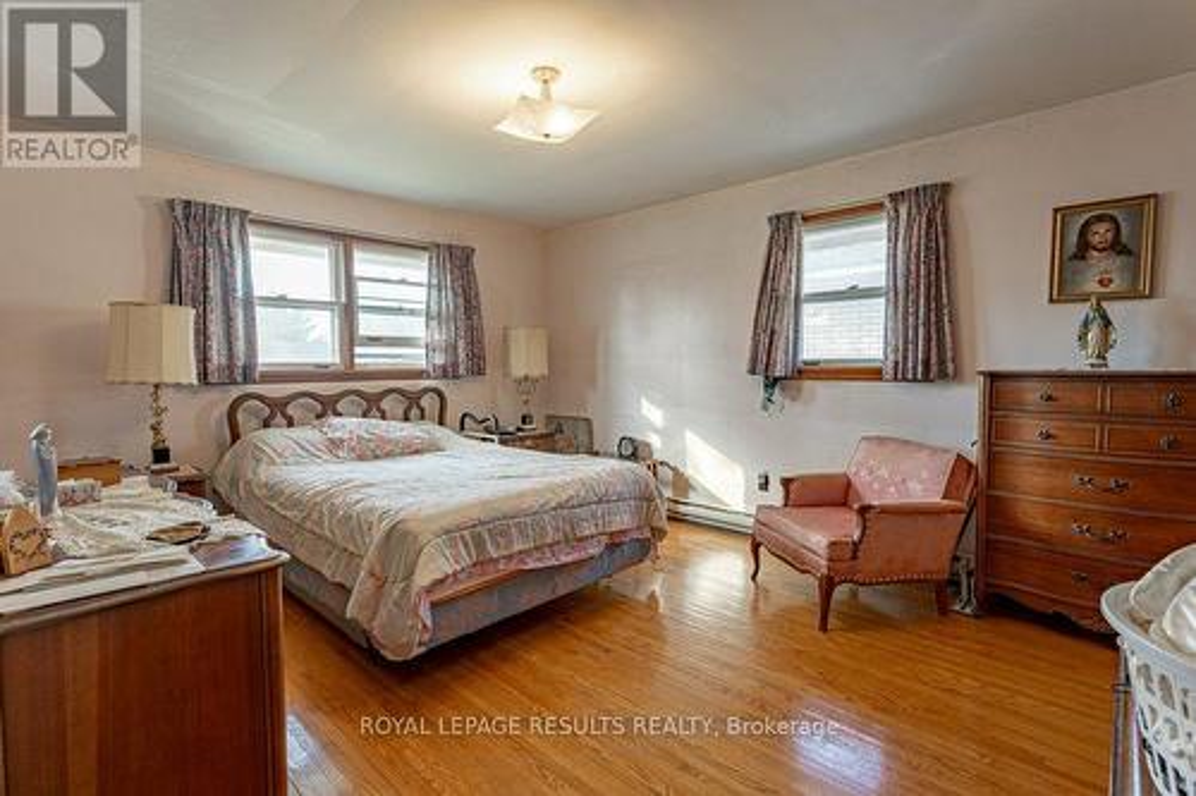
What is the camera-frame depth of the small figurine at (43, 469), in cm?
153.1
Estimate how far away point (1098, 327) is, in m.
2.69
